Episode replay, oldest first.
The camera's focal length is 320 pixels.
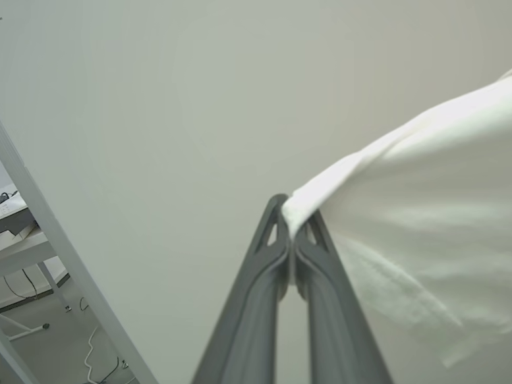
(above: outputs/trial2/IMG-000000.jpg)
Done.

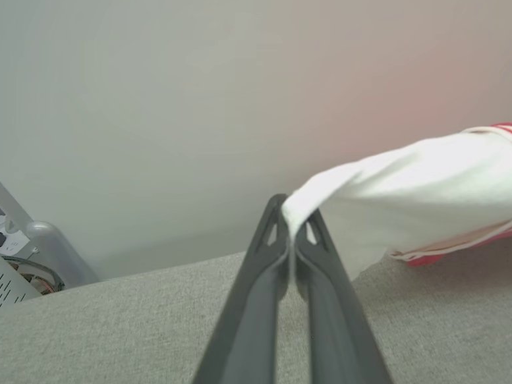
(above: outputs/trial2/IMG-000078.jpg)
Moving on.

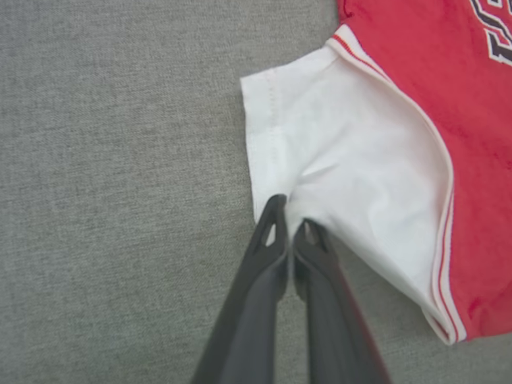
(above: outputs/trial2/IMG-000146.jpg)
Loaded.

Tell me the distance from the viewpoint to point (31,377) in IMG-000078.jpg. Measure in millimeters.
Around 194 mm.

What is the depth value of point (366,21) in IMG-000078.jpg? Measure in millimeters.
Around 312 mm.

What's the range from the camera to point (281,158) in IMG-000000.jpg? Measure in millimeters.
Around 399 mm.

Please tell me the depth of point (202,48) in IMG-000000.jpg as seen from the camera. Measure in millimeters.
Around 359 mm.

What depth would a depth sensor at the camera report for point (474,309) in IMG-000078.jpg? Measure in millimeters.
Around 181 mm.

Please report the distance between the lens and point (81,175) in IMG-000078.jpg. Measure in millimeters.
Around 406 mm.

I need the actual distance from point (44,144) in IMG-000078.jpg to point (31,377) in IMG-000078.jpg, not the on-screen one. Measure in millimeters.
Around 265 mm.

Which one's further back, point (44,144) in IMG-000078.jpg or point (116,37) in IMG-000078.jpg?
Point (44,144) in IMG-000078.jpg.

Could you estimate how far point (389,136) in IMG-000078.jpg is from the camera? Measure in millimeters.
Around 411 mm.

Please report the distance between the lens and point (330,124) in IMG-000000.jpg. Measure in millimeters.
Around 388 mm.

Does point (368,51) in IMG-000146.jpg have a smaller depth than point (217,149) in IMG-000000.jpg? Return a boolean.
True

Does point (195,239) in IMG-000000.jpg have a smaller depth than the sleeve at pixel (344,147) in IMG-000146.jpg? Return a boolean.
False

